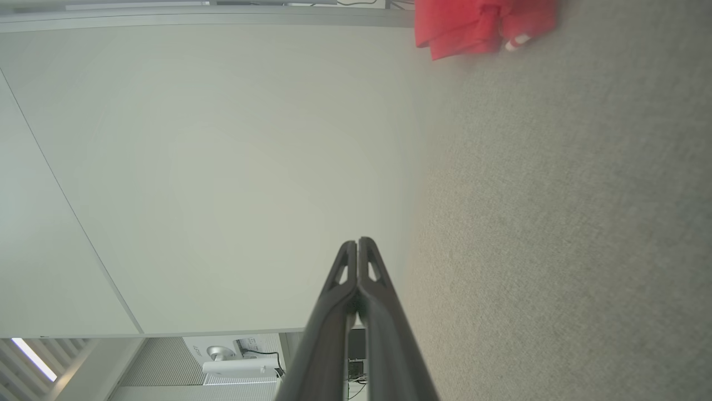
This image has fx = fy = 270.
**Report the depth value at the point at 85,255. Give it in centimeters.**
81.4

**Work out how far the point at 124,18 is from the camera's viewpoint. Give it in centimeters.**
54.4

**I'd like the distance from the camera to the point at 250,341. Give it in centimeters.**
123.0

**Find the depth of the point at 323,223. Give it in centimeters.**
82.1

**Is the point at 269,157 or is the point at 628,173 the farther one from the camera?**
point at 269,157

**Give me the depth of the point at 584,221. Give it in centimeters.**
13.8

**Estimate, in the real 3D scene, the distance from the point at 584,221 to the point at 250,341. Give it in centimeters.**
135.2

**Please compute the straight-line distance between the point at 628,173 and the point at 323,223. Give it in centimeters.**
73.7

